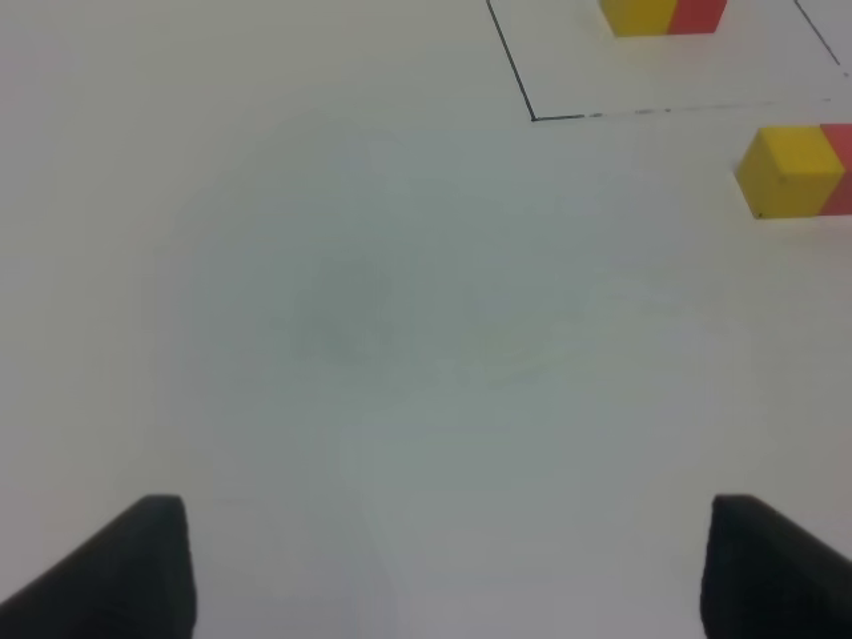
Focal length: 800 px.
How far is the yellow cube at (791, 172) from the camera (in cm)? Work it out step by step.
True span ≈ 5.2 cm
Opposite edges: (789, 125), (793, 217)
Span in the image = sqrt((793 - 789)^2 + (217 - 125)^2) = 92 px
Distance = focal length * true span / span in the image = 800 * 5.2 / 92 = 45.2 cm
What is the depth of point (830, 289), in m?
0.441
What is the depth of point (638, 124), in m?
0.515
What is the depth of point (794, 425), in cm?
38.7
